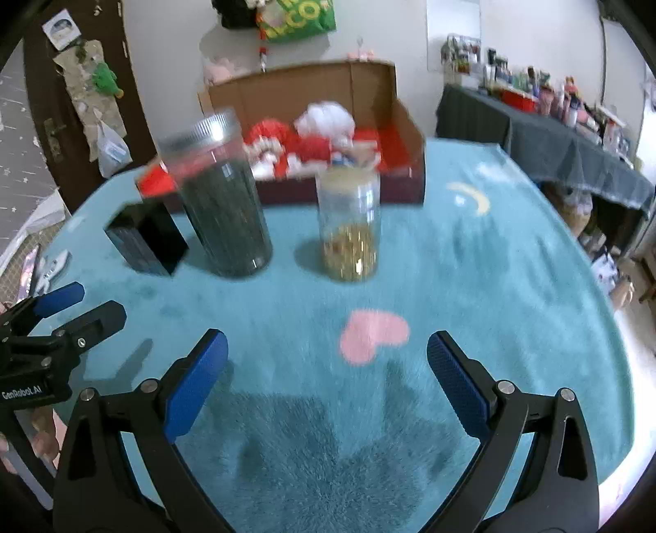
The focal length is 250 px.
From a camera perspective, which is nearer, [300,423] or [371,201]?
[300,423]

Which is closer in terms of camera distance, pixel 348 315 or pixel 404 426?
pixel 404 426

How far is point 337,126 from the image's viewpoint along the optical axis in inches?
13.38

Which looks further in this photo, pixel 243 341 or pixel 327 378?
pixel 243 341

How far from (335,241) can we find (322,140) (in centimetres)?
21.2

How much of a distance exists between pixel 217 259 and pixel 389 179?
16.9 cm

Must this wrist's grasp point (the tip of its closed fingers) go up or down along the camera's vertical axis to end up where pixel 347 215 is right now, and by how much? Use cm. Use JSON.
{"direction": "up", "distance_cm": 6.4}

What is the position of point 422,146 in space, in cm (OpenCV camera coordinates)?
(8.8, -10.5, 20.1)

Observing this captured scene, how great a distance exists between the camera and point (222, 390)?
0.138 meters

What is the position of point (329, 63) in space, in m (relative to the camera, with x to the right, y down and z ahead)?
(0.007, -0.343, 0.339)

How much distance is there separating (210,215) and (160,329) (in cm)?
10.6

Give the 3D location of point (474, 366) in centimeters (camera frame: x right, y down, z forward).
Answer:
(5.4, 3.8, 7.5)

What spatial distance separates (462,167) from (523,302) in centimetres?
24.1

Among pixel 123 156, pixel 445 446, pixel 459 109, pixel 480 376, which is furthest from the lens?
pixel 123 156

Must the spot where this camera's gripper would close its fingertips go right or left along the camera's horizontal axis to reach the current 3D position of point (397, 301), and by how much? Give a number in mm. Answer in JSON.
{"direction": "right", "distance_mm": 50}

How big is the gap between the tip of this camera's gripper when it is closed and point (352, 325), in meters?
0.040

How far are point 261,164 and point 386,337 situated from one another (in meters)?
0.258

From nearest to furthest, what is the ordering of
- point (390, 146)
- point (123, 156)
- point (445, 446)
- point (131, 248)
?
1. point (445, 446)
2. point (131, 248)
3. point (390, 146)
4. point (123, 156)

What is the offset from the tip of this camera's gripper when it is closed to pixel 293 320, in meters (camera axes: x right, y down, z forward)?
(-0.024, 0.004, 0.043)

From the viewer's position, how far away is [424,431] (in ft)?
0.362

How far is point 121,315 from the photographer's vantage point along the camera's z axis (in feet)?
0.380

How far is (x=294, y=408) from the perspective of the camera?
0.129m

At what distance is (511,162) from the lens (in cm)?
31.2

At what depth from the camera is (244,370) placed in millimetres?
148

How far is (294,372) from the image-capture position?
5.71 inches

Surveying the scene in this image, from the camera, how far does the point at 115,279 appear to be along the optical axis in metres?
0.219

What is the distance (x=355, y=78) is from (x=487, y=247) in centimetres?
35.6
